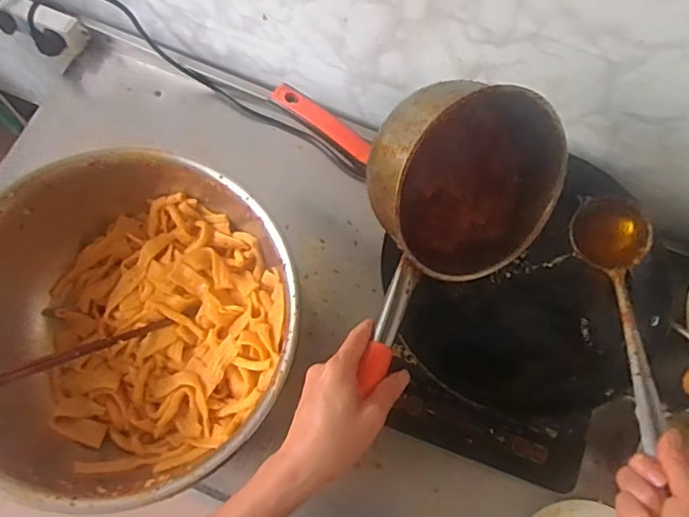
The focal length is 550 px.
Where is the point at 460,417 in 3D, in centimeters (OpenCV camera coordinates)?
(13.8, 18.9, 64.1)

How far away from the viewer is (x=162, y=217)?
2.385 ft

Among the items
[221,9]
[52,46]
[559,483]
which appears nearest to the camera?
[559,483]

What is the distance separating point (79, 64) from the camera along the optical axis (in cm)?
87.2

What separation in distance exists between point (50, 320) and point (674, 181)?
31.38 inches

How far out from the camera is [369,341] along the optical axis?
44.4cm

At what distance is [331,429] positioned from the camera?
0.39 metres

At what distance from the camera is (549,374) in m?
0.62

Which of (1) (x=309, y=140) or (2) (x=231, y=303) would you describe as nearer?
(2) (x=231, y=303)

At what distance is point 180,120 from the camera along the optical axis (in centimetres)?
86.0

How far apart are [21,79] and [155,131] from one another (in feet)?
1.97

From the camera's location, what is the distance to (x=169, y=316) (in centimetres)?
69.4

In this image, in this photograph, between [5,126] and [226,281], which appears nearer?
[226,281]

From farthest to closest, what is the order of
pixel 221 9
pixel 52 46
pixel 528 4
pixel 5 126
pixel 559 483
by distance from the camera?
pixel 5 126, pixel 52 46, pixel 221 9, pixel 559 483, pixel 528 4

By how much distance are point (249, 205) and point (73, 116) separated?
16.34 inches

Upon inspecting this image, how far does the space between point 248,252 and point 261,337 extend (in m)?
0.12

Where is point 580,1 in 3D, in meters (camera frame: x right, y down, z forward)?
(0.209, -0.227, 0.480)

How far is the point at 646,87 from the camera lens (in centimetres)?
53.2

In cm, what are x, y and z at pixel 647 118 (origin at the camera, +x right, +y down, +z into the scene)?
(32.1, -14.8, 56.9)

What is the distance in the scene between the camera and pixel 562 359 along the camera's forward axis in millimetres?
620

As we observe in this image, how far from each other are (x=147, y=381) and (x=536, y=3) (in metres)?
0.61

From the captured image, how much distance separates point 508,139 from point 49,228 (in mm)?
552

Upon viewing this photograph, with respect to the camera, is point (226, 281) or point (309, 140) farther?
point (309, 140)
